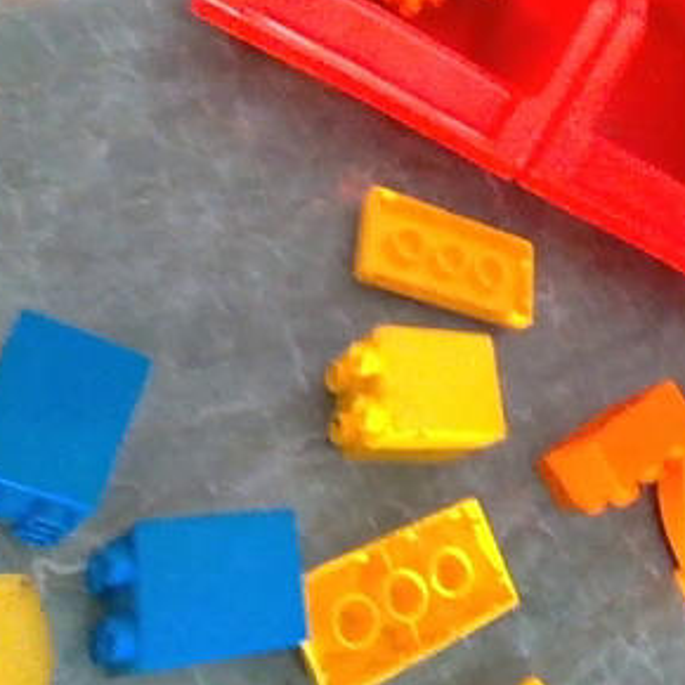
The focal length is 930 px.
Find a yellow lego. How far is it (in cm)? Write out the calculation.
Location: (428, 584)
Edge pixels: (371, 541), (429, 657)
Size in the image = √((429 - 371)² + (657 - 541)²) = 130 px
Physical size ≈ 3.4 cm
Depth = focal length × physical size / size in the image = 930 × 3.4 / 130 = 24.3 cm
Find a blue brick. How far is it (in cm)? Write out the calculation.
Location: (34, 454)
Edge pixels: (7, 522), (83, 332)
Size in the image = √((83 - 7)² + (522 - 332)²) = 205 px
Physical size ≈ 4.6 cm
Depth = focal length × physical size / size in the image = 930 × 4.6 / 205 = 20.9 cm
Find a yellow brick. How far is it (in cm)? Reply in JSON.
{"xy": [428, 253], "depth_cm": 31.1}
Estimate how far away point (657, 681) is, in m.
0.306
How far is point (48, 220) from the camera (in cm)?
25.5
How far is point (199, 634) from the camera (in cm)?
20.4
